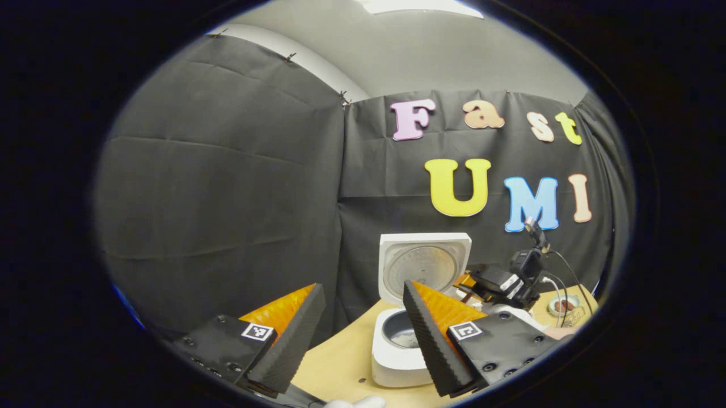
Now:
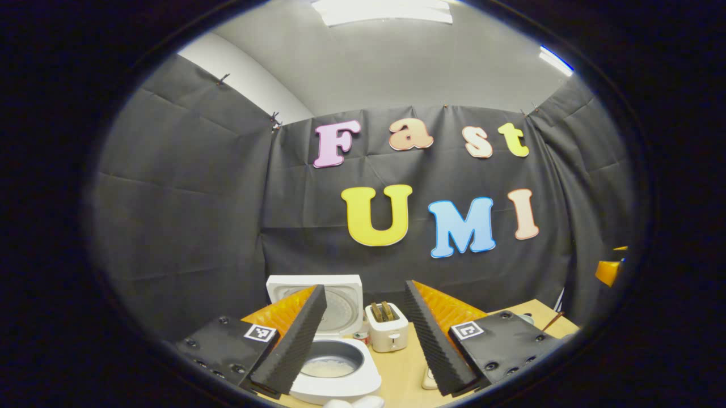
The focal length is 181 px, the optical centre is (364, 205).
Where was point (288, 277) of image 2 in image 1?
[403, 234]
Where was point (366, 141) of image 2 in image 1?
[442, 118]
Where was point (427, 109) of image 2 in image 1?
[492, 93]
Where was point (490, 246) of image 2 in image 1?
[554, 225]
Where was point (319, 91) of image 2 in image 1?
[375, 72]
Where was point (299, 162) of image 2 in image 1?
[377, 135]
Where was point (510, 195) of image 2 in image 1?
[570, 178]
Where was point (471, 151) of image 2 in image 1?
[536, 134]
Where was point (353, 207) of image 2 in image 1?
[436, 178]
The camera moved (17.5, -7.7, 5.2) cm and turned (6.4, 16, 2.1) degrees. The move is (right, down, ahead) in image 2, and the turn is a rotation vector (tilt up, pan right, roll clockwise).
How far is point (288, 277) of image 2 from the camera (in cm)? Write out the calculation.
Match in image 1: (403, 234)
Lens distortion: too large to triangulate
Estimated depth ≈ 41.0 cm
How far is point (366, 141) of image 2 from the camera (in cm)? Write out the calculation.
Match in image 1: (442, 118)
Lens distortion: too large to triangulate
Estimated depth ≈ 104.0 cm
